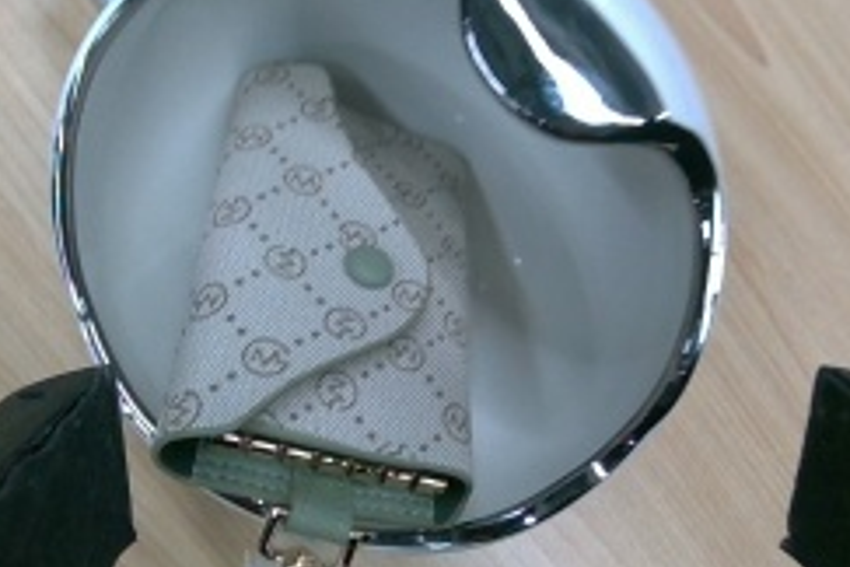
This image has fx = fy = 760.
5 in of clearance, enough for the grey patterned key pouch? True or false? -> true
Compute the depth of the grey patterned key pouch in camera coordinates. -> 5.6 in
